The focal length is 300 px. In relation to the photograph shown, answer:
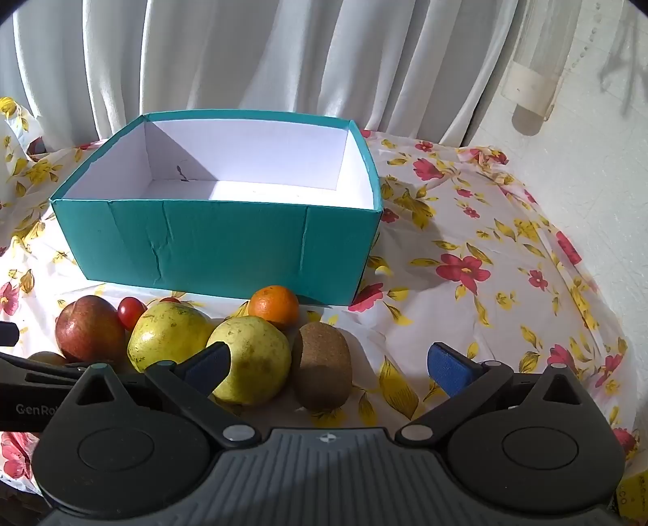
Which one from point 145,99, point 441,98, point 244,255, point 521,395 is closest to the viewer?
point 521,395

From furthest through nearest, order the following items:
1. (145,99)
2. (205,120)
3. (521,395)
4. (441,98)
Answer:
(441,98)
(145,99)
(205,120)
(521,395)

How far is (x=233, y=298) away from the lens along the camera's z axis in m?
0.264

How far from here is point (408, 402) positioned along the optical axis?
22.1 cm

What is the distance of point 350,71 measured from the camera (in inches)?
18.65

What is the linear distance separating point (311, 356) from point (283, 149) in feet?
0.905

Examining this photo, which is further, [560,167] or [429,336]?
[560,167]

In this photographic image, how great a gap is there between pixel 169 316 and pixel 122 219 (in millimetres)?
86

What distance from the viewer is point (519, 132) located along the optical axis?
0.492 m

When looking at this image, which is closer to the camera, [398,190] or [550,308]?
[550,308]

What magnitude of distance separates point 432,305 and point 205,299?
0.223 meters

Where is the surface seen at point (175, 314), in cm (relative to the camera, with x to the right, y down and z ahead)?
(-10.5, 2.9, 18.8)

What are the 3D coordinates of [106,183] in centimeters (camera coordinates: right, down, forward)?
(-24.8, -10.0, 26.0)

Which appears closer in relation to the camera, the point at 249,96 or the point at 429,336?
the point at 429,336

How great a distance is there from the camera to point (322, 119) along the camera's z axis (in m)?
0.341

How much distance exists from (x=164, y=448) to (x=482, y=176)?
2.214 feet

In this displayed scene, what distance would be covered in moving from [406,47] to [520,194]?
36.5 centimetres

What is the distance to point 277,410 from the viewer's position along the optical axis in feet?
0.675

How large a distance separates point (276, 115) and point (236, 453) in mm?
368

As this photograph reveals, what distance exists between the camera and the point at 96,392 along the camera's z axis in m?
0.061

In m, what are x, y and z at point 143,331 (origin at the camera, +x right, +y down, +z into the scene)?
(-0.123, 0.040, 0.173)

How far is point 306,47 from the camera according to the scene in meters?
0.431

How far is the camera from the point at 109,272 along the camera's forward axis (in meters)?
0.235
